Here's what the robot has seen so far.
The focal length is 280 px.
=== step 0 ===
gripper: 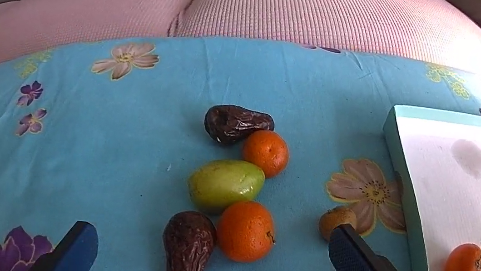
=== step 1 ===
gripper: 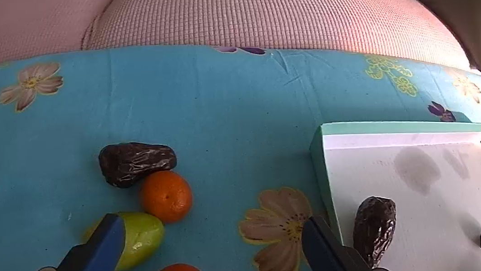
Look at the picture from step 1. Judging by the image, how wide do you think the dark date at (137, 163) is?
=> 2.7 cm
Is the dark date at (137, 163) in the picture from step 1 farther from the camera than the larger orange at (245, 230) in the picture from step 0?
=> yep
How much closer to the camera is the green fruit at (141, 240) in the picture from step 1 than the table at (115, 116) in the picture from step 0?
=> 11.2 cm
